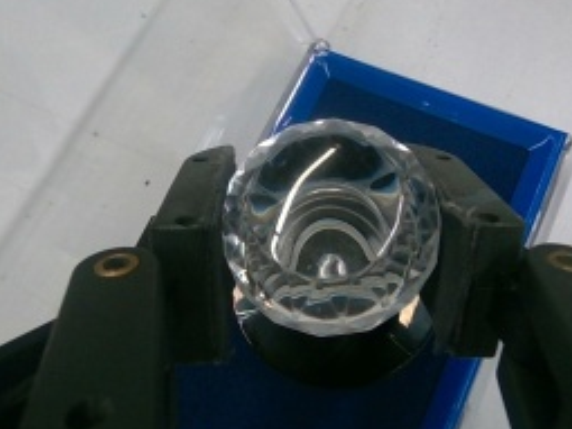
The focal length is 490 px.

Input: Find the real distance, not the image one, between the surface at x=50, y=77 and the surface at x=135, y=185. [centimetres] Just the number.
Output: 6.2
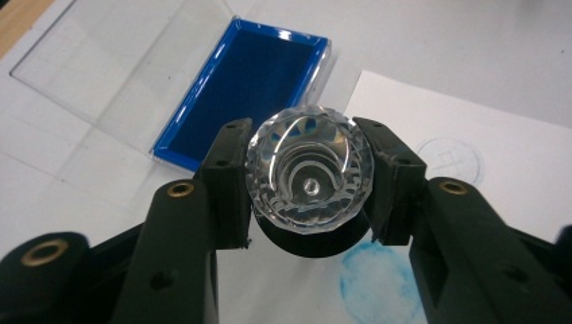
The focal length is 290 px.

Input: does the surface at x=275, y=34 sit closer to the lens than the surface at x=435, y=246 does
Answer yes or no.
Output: No
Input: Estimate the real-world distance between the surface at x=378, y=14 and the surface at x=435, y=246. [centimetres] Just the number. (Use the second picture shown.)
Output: 23.0
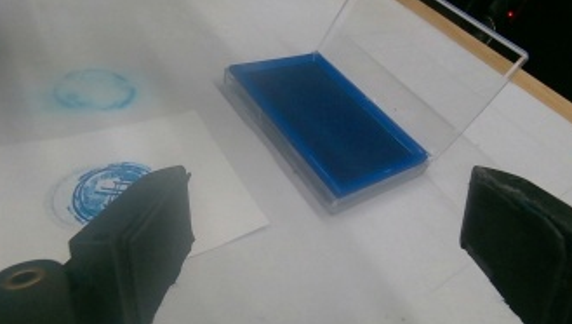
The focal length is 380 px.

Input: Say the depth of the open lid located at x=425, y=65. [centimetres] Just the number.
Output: 27.8
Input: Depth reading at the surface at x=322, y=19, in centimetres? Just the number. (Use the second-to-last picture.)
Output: 25.2
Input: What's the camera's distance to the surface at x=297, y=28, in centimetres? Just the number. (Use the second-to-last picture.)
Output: 25.2
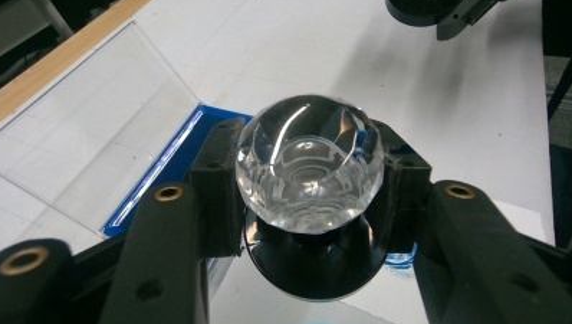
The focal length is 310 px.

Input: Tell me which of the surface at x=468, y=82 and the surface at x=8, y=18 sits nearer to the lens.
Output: surface at x=468, y=82
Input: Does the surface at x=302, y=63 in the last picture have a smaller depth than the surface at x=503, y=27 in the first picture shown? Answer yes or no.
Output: No
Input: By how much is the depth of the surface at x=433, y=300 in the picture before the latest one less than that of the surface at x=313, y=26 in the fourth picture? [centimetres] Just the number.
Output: 17.3
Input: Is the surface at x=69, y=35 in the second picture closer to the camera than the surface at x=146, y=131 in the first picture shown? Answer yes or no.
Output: No
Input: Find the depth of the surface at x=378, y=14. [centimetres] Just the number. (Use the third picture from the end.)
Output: 24.6
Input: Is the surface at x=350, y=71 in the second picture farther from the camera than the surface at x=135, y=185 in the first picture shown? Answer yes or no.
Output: Yes
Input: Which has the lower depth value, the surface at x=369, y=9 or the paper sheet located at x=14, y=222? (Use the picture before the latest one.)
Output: paper sheet located at x=14, y=222
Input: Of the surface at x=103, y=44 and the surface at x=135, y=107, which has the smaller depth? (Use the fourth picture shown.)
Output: surface at x=103, y=44
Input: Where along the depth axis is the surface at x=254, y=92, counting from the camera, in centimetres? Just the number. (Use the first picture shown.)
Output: 17.8
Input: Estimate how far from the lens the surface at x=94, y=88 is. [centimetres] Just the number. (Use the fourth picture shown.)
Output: 21.9
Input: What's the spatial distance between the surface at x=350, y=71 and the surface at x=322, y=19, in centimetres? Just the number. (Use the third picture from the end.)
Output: 6.0
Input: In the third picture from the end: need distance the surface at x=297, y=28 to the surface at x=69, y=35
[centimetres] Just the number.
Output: 22.7
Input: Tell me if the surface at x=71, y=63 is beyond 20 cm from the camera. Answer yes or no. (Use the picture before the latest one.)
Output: Yes
